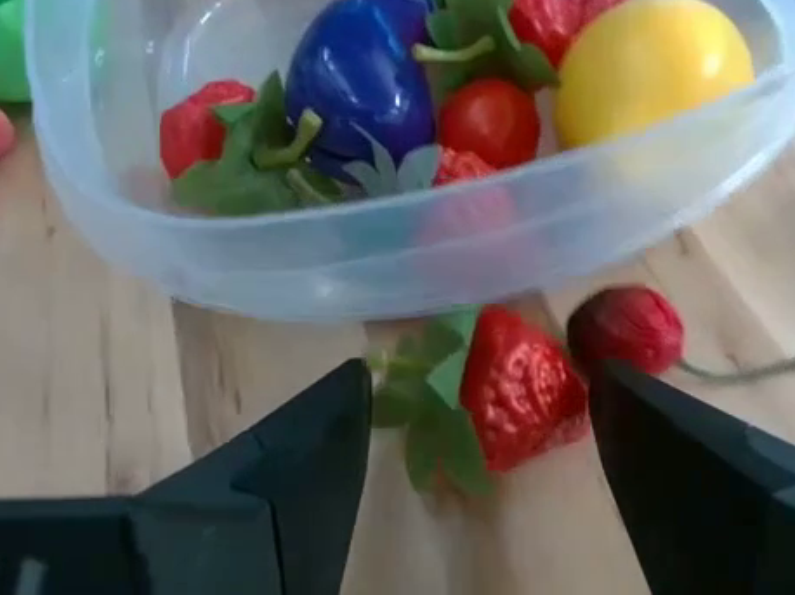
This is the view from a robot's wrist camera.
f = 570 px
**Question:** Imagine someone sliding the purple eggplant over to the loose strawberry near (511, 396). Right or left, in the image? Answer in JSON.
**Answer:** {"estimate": "right"}

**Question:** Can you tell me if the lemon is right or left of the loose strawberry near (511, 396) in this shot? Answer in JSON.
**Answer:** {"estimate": "right"}

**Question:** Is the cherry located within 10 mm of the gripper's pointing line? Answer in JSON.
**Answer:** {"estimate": false}

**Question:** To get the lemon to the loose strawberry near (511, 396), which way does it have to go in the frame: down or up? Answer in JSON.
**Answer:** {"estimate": "down"}

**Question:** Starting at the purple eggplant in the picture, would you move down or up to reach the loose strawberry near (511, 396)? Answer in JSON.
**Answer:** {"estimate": "down"}

